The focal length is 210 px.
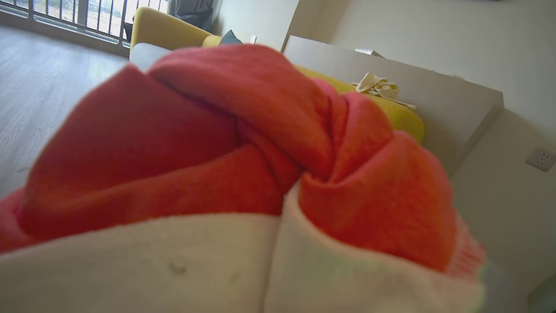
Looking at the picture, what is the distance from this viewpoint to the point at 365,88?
990 millimetres

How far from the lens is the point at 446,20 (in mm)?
1192

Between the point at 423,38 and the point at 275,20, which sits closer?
the point at 423,38

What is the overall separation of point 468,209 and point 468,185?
0.384ft

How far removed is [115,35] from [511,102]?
381.6cm

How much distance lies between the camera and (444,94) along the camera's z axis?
3.084 feet

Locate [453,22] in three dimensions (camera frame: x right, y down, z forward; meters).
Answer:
(0.990, -0.757, 1.169)

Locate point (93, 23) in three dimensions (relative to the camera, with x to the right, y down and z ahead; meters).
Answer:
(-2.221, -1.611, 2.504)

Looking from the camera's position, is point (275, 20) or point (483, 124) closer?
point (483, 124)

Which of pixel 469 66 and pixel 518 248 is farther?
pixel 469 66

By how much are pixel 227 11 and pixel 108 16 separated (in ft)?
4.825

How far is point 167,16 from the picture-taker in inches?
81.32

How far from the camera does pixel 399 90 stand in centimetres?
108.2

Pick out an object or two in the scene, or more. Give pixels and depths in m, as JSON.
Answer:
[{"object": "yellow chair", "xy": [165, 30], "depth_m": 2.101}, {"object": "pale cabinet", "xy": [434, 104], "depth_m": 0.967}, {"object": "railing", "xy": [87, 13], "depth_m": 2.430}, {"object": "crumpled cloth", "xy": [375, 85], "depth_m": 0.993}]

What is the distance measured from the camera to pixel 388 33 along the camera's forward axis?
56.94 inches

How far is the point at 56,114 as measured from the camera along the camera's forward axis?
3.429 feet

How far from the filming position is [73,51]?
2.067m

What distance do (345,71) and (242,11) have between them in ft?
5.455
